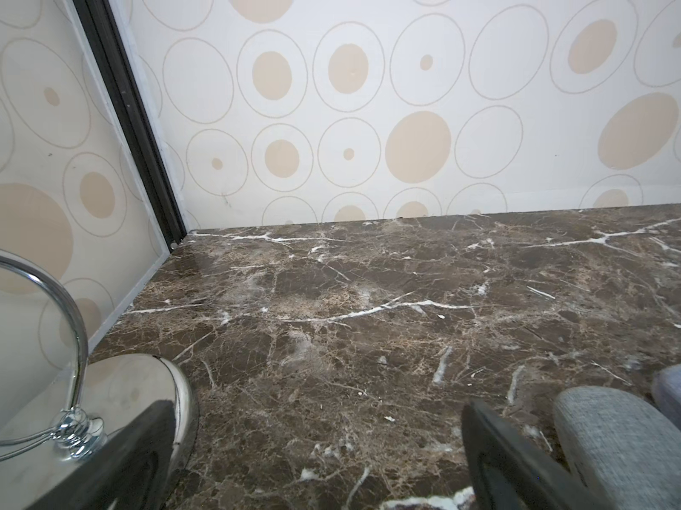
**Estimate how far from the lens the grey case seen at <628, 437> is.
(1) 17.5 cm
(2) 102.6 cm
(3) 56.9 cm
(4) 31.6 cm**
(1) 17.5 cm

**For the spot at <613, 185> and the spot at <86, 426>, which is farther from the camera?
(1) the spot at <86, 426>
(2) the spot at <613, 185>**
(2) the spot at <613, 185>

**Ranking the spot at <67, 317> and the spot at <352, 317> by distance from the camera, which comes out farther?
(1) the spot at <352, 317>
(2) the spot at <67, 317>**
(1) the spot at <352, 317>

**Distance of the spot at <635, 195> from the lens?
(1) 115.8 cm
(2) 53.2 cm**
(2) 53.2 cm

**Find the distance between the spot at <54, 344> and the camera.
(1) 45.9 cm
(2) 11.8 cm
(3) 29.2 cm
(4) 18.5 cm**
(3) 29.2 cm

**Give me the range from the camera to the spot at <87, 290>.
(1) 34.0 cm
(2) 64.5 cm**
(1) 34.0 cm

